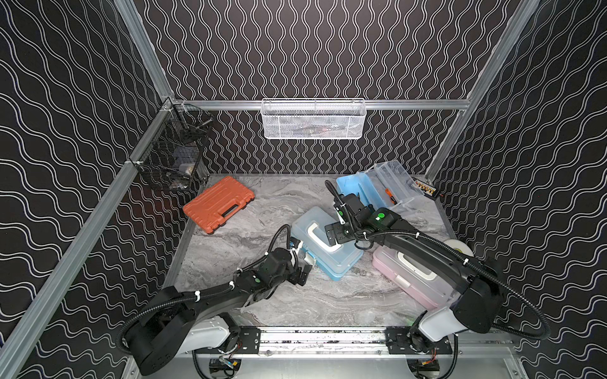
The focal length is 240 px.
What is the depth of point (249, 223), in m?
1.047
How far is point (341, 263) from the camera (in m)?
0.794
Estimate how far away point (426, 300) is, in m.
0.773
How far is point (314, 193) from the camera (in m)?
1.158
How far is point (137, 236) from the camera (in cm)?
76.6
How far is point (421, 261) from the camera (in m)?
0.583
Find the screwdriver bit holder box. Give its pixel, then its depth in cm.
(424, 187), 115.1 cm
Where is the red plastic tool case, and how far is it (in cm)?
(217, 205), 104.0 cm
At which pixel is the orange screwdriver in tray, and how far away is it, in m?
(388, 192), 1.028 m
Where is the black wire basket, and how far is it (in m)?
(175, 165), 0.861 m
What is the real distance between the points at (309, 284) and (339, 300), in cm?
12.1
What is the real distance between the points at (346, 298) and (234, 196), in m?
0.635
